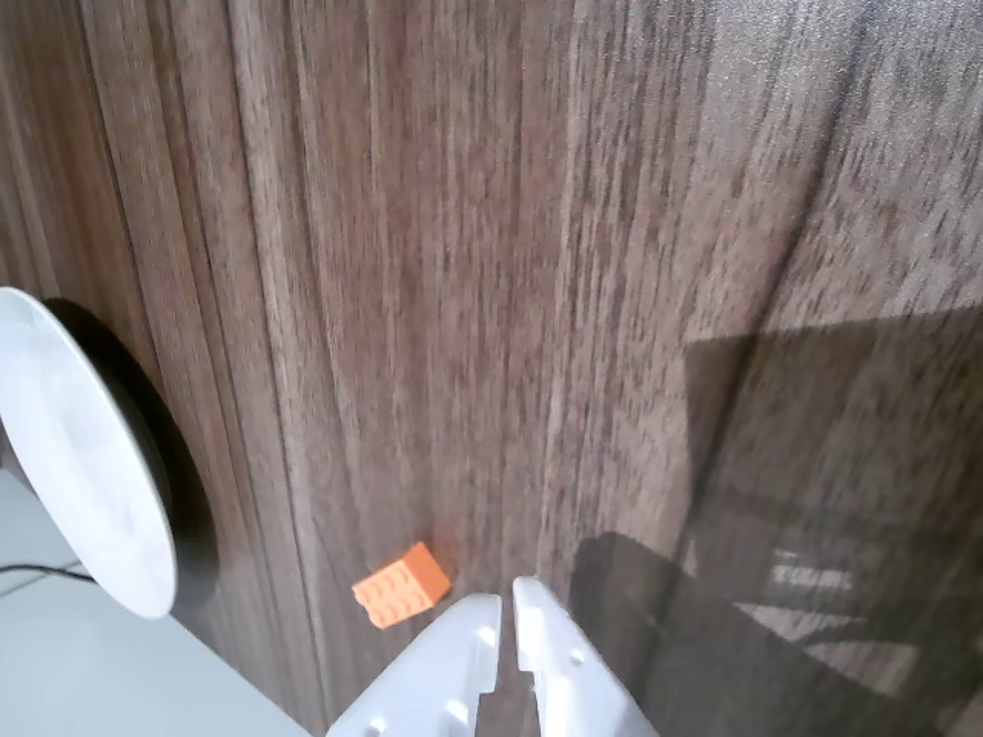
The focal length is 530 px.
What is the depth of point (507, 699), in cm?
17.9
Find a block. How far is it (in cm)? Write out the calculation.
Position in the image: (401, 584)
Opposite edges: (386, 565), (419, 613)
Apparent size = √((419 − 386)² + (613 − 565)²) = 58 px
Actual size ≈ 1.9 cm
Distance = focal length × actual size / apparent size = 530 × 1.9 / 58 = 17.4 cm
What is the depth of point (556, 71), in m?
0.105
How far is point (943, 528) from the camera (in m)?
0.091
